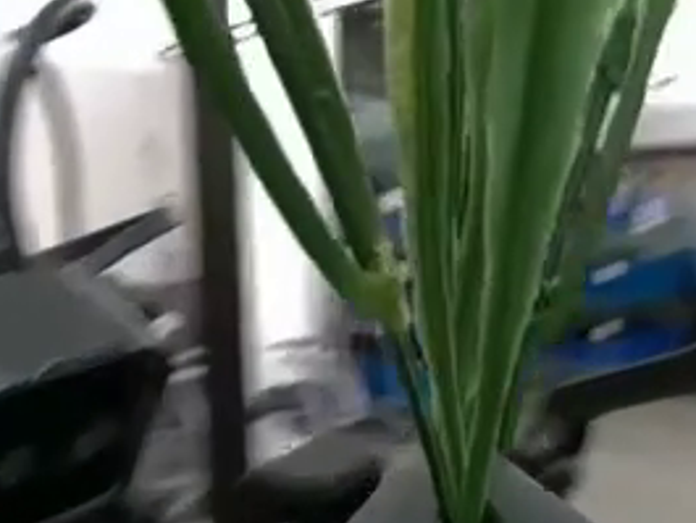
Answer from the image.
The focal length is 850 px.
* **the surface at (224, 327) depth:** 0.683 meters
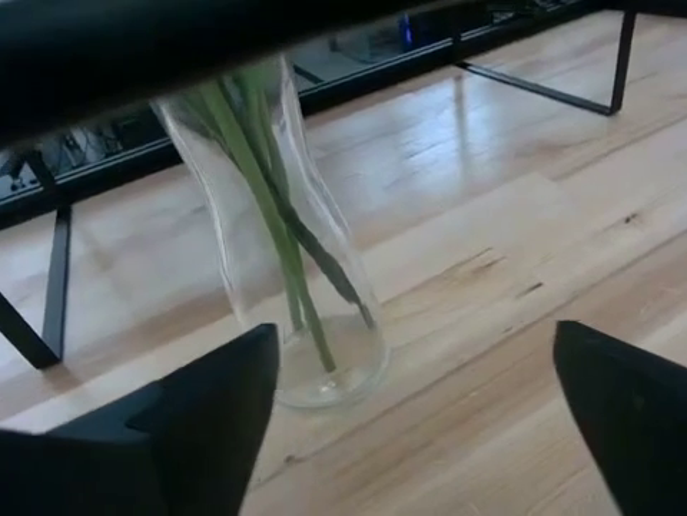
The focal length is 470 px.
* **the surface at (530, 273) depth:** 0.229 meters
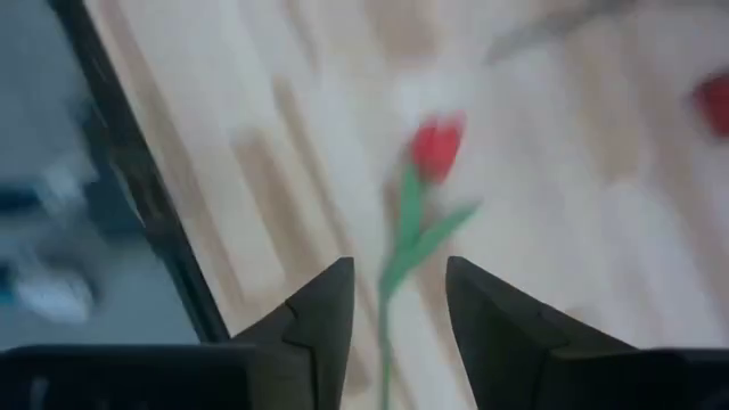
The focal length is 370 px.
* **the surface at (270, 306) depth:** 0.268 meters
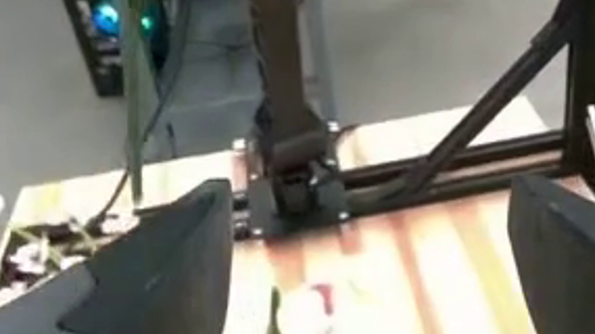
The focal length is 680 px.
* **the surface at (420, 42) depth:** 2.902 meters
